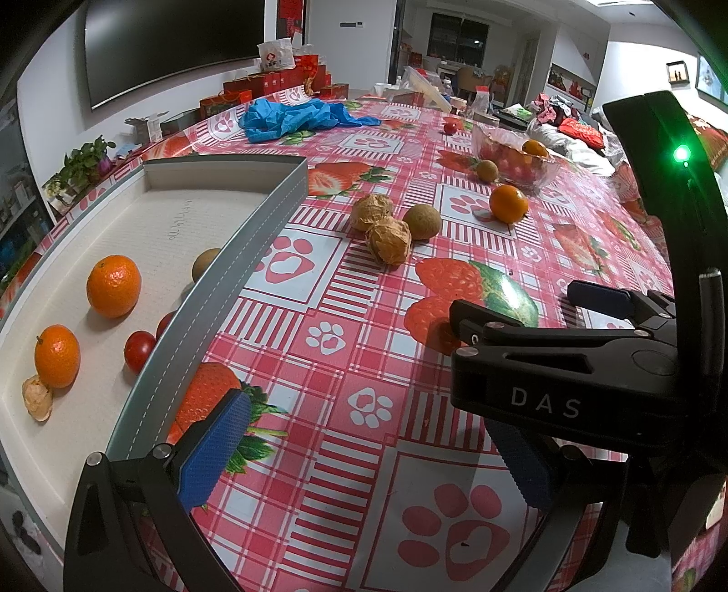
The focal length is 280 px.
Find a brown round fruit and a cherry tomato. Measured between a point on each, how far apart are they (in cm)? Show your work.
Brown round fruit: at (423, 221), depth: about 17.7 cm
Cherry tomato: at (140, 344), depth: about 9.9 cm
Difference across the image: about 16.1 cm
Depth difference = 17.7 - 9.9 = 7.8 cm
Straight-line distance = sqrt(difference across the image^2 + depth difference^2) = sqrt(16.1^2 + 7.8^2) = 17.9 cm
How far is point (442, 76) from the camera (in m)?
3.38
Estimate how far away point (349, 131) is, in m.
0.35
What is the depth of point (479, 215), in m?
0.22
